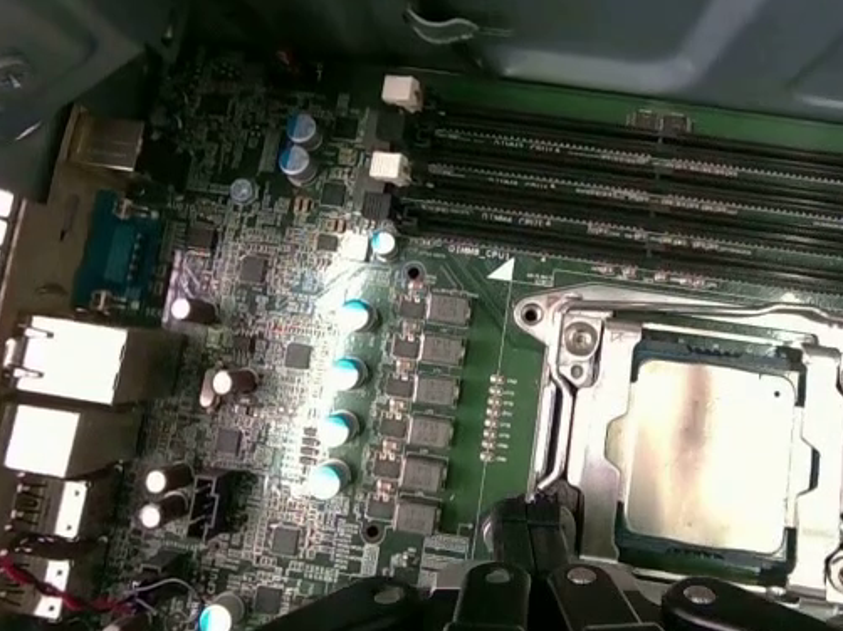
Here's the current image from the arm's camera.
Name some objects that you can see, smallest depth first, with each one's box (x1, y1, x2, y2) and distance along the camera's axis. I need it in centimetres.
1. cylindrical capacitor: [143, 463, 193, 495]; 15.9 cm
2. cylindrical capacitor: [138, 492, 190, 530]; 16.0 cm
3. cylindrical capacitor: [307, 460, 351, 500]; 16.2 cm
4. cylindrical capacitor: [317, 409, 359, 448]; 16.3 cm
5. cylindrical capacitor: [170, 297, 218, 326]; 16.5 cm
6. cylindrical capacitor: [326, 357, 366, 391]; 16.6 cm
7. cylindrical capacitor: [212, 368, 259, 396]; 16.7 cm
8. cylindrical capacitor: [338, 299, 378, 332]; 16.8 cm
9. cylindrical capacitor: [369, 230, 400, 262]; 17.0 cm
10. cylindrical capacitor: [279, 144, 317, 186]; 17.4 cm
11. cylindrical capacitor: [285, 112, 322, 151]; 17.5 cm

